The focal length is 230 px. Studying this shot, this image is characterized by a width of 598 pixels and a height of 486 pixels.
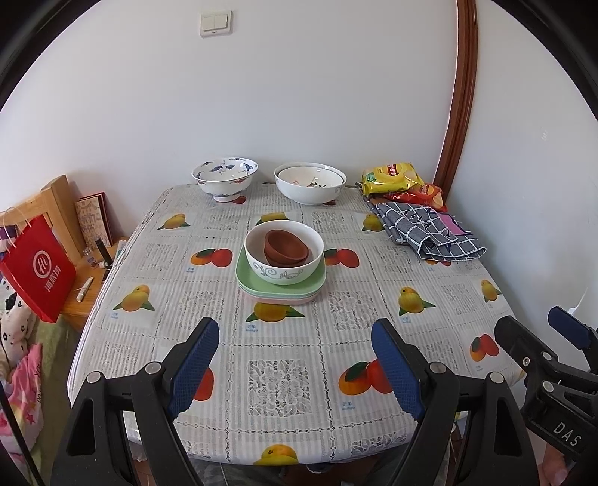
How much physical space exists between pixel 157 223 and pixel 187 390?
0.542m

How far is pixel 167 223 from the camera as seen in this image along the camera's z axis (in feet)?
1.632

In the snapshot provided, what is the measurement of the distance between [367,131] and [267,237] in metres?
0.538

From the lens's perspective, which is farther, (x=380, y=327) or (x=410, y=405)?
(x=380, y=327)

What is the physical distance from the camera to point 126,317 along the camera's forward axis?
0.300 m

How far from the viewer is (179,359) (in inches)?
3.04

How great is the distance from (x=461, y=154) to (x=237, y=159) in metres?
0.782

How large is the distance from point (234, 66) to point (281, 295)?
621mm

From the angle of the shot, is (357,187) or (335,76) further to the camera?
(357,187)

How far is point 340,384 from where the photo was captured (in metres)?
0.265

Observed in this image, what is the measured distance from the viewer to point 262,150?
0.641 m

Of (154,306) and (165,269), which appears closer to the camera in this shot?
(154,306)

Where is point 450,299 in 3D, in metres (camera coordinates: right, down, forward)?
(0.309, 0.078, 0.376)

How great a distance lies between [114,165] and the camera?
22.33 inches

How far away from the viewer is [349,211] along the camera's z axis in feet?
1.915

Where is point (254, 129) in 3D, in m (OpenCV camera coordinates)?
(-0.120, -0.386, 0.595)

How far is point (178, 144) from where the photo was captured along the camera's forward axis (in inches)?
22.98

